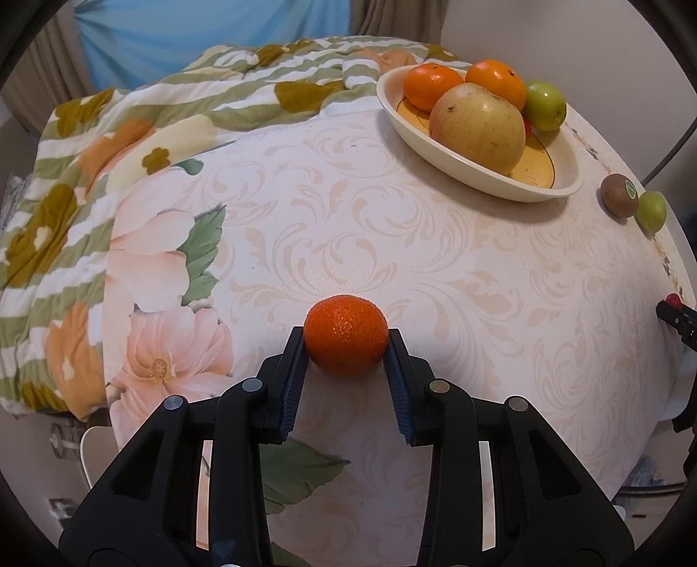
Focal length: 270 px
> Find the depth of the round mandarin near column 345, row 334. Give it in cm.
9.7
> Find the depth of the pear near column 477, row 127. Give it in cm.
13.4
> Find the depth of the spot at column 543, row 407. Give it in cm.
10.7
> Find the depth of the spot at column 535, row 328. Give it in cm.
12.9
> Find the depth of the spot at column 145, row 308. Give it in cm.
13.0
